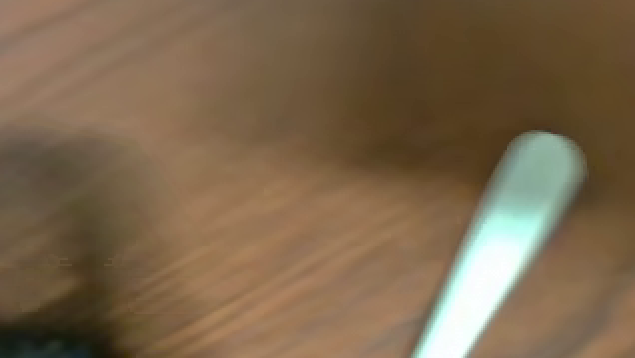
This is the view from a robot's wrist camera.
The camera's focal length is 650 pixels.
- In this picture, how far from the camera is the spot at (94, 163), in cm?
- Close to 27.1 cm.
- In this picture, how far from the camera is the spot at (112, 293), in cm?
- Close to 25.8 cm.
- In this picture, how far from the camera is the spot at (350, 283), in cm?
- Close to 23.3 cm.
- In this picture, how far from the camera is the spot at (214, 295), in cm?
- Close to 24.6 cm.
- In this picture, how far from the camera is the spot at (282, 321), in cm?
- Close to 23.7 cm.
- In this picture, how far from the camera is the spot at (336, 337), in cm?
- Close to 23.1 cm.
